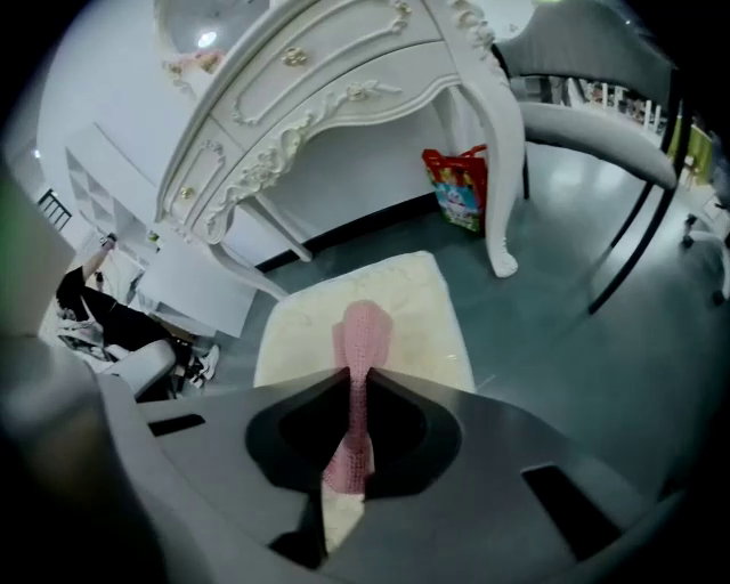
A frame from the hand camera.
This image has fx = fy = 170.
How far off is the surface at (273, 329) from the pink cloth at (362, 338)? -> Looks like 16.7cm.
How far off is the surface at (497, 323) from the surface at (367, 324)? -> Looks like 51.7cm.
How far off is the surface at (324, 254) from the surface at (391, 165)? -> Looks like 62.2cm.
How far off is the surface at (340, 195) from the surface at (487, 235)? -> Looks like 64.5cm.
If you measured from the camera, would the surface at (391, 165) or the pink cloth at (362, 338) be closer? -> The pink cloth at (362, 338) is nearer the lens.
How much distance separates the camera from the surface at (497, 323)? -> Its depth is about 42.5cm.
